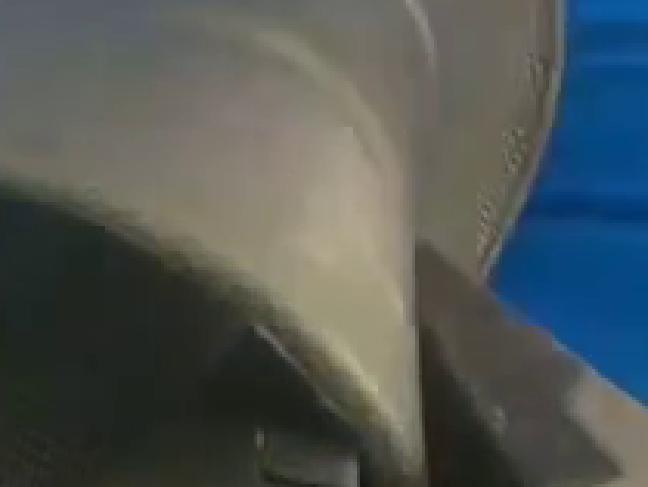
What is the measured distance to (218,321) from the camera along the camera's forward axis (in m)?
0.07

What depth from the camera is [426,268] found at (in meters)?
0.10

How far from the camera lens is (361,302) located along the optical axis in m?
0.08

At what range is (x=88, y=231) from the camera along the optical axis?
0.07 m

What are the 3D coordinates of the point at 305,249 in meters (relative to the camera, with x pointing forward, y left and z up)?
(0.078, 0.002, 0.000)

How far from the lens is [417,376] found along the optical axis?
0.08m

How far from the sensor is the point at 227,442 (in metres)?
0.07

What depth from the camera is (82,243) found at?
0.07 m

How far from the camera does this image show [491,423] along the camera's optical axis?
7.0cm

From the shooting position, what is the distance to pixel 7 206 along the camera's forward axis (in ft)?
0.24
